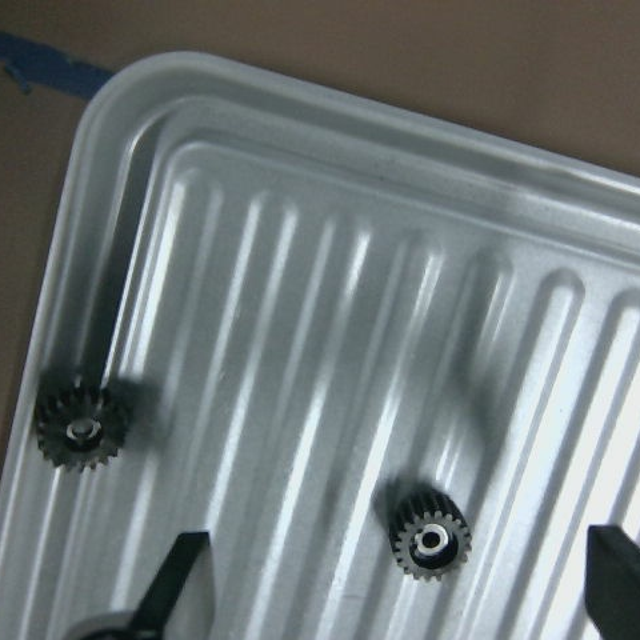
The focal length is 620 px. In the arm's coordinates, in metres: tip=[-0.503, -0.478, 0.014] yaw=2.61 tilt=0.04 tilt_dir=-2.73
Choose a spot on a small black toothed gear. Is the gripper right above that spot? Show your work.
Small black toothed gear: pixel (428, 532)
Going straight down, the gripper lands at: (392, 531)
Error right in the picture ≈ 0.010 m
Error up in the picture ≈ -0.002 m
Picture right, in the arm's axes = (cos(yaw), sin(yaw)) = (cos(2.61), sin(2.61)) = (-0.862, 0.507)
Picture up, in the arm's axes = (-sin(yaw), cos(yaw)) = (-0.507, -0.862)
Move = error right * picture right + error up * picture up = 0.010 * (-0.862, 0.507) + (-0.002) * (-0.507, -0.862) = (-0.008, 0.007) m
New position = tip + move = (-0.503, -0.478) + (-0.008, 0.007) = (-0.511, -0.471) m
Length of the move = sqrt((-0.008)^2 + 0.007^2) = 0.011 m
Lined up (within 0.02 m)? 0.011 < 0.02, so yes
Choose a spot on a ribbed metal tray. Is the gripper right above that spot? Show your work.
Ribbed metal tray: pixel (380, 299)
Going straight down, the gripper lands at: (392, 531)
Error right in the picture ≈ -0.002 m
Error up in the picture ≈ 0.063 m
Picture right, in the arm's axes = (cos(yaw), sin(yaw)) = (cos(2.61), sin(2.61)) = (-0.862, 0.507)
Picture up, in the arm's axes = (-sin(yaw), cos(yaw)) = (-0.507, -0.862)
Move = error right * picture right + error up * picture up = -0.002 * (-0.862, 0.507) + 0.063 * (-0.507, -0.862) = (-0.030, -0.055) m
New position = tip + move = (-0.503, -0.478) + (-0.030, -0.055) = (-0.533, -0.533) m
Length of the move = sqrt((-0.030)^2 + (-0.055)^2) = 0.063 m
Lined up (within 0.02 m)? 0.063 >= 0.02, so no
